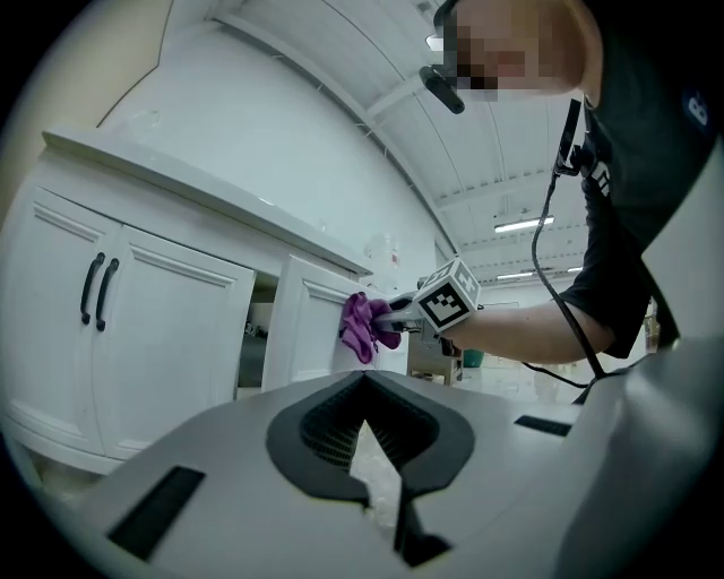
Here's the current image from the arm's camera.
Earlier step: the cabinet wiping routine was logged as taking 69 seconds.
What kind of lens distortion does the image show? Wide-angle fisheye distortion with dark corners
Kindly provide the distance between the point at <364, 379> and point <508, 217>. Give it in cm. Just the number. 427.2
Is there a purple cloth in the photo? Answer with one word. Yes
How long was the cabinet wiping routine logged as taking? 69 seconds
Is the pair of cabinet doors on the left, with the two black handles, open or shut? The pair of doors on the left is shut.
